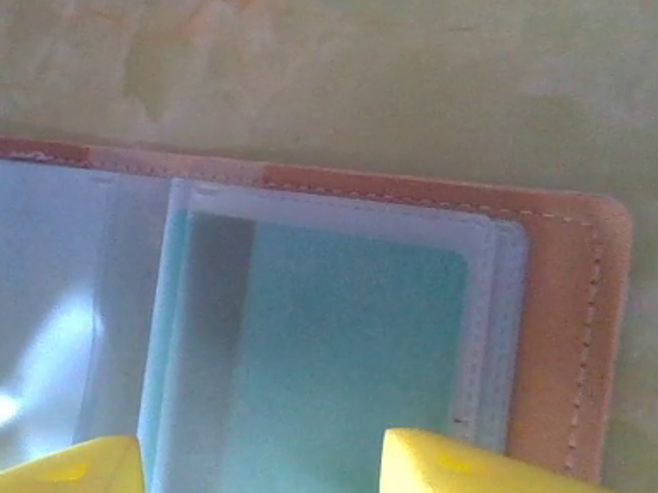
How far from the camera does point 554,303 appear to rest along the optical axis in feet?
0.340

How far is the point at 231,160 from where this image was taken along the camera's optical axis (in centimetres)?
12.7

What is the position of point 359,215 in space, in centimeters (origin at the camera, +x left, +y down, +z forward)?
(-0.5, -0.5, 10.8)

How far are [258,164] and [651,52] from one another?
0.066 m

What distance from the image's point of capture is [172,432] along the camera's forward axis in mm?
118

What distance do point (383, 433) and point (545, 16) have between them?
7.0cm

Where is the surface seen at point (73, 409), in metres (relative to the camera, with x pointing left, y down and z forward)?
(0.049, 0.032, 0.126)

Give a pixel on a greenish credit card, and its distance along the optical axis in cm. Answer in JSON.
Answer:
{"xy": [332, 359], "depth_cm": 10.8}

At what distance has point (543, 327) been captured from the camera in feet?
0.340

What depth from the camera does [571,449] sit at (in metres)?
0.103

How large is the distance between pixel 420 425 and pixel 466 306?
19 mm

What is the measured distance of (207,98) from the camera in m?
0.130

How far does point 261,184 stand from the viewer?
12.2 cm

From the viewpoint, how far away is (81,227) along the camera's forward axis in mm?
125

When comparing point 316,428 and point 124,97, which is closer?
point 316,428

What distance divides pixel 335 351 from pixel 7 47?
109mm

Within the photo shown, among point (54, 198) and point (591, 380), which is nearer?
point (591, 380)

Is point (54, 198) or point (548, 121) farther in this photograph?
point (54, 198)
